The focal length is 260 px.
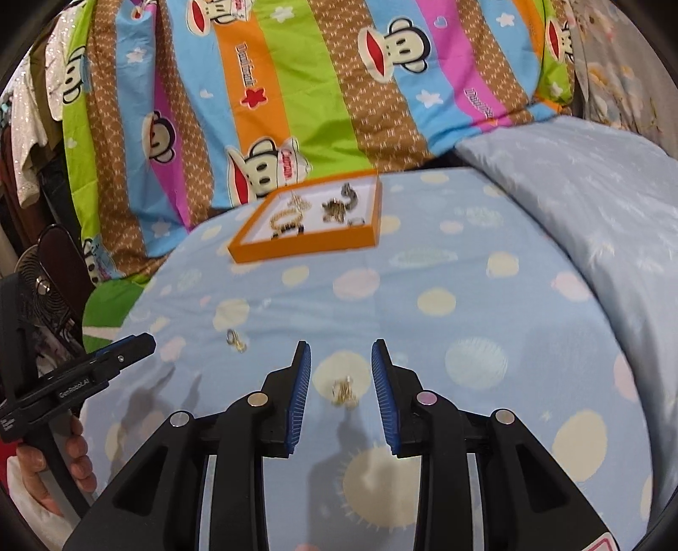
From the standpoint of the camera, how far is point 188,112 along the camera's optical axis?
533 millimetres

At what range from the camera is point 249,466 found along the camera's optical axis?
0.05m

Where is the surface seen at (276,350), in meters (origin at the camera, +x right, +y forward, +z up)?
(-0.060, 0.235, -0.061)

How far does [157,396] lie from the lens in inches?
8.80

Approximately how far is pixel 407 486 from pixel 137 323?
0.44 m

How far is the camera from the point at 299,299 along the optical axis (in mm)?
276

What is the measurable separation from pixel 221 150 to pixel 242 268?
1.340 feet

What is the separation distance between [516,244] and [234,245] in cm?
37.1

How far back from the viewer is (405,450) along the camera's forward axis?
2.49 inches

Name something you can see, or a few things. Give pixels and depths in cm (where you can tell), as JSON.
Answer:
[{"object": "pale blue quilt", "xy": [572, 178]}, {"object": "orange tray", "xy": [297, 250], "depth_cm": 33.0}, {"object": "fan", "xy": [38, 288]}]

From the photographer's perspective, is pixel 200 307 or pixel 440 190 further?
pixel 440 190

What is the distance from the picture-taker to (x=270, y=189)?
0.57m

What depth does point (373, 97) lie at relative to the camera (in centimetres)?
50.4

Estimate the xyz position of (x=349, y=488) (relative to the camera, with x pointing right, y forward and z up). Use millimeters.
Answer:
(6, 133, -132)

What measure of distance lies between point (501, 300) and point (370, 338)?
0.408 ft

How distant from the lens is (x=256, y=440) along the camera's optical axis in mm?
61

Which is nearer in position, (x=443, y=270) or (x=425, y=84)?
(x=443, y=270)
